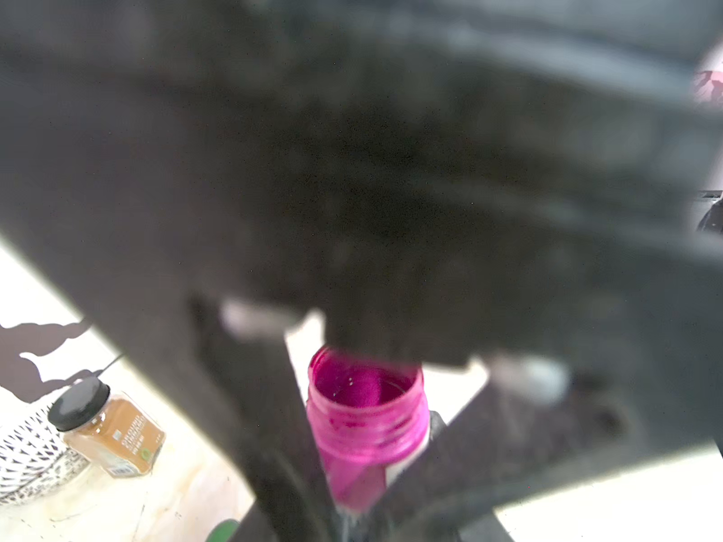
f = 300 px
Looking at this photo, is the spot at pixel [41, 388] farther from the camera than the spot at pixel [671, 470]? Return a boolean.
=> True
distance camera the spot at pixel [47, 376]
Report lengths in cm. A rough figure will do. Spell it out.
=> Forty-four centimetres
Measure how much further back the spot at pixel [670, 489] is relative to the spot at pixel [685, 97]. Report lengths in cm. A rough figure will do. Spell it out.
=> Twenty-one centimetres
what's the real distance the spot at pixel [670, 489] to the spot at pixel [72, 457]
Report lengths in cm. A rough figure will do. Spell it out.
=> Fifty-three centimetres
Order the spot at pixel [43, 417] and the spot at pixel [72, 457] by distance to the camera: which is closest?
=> The spot at pixel [72, 457]
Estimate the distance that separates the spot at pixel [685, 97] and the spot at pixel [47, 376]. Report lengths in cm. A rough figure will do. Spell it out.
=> Sixty-five centimetres
